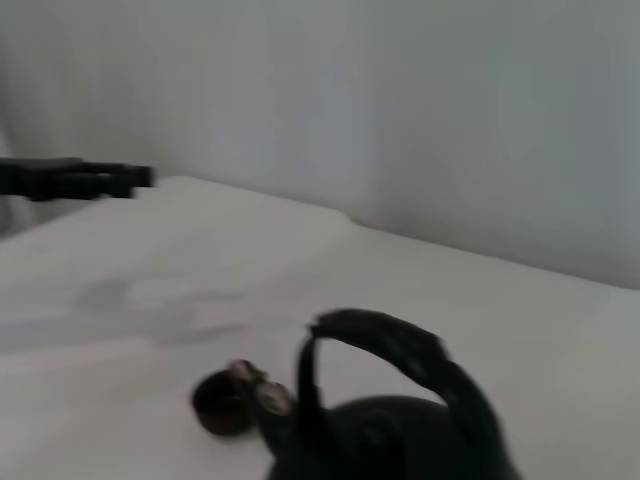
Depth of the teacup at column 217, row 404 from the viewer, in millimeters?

437 millimeters

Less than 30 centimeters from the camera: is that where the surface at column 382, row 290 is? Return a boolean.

false

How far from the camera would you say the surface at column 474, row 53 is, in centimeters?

58.9 centimeters

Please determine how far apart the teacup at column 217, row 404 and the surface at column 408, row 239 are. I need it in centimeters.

33.7 centimeters

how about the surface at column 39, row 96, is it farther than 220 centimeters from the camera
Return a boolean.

false

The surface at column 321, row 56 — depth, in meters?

0.723 meters

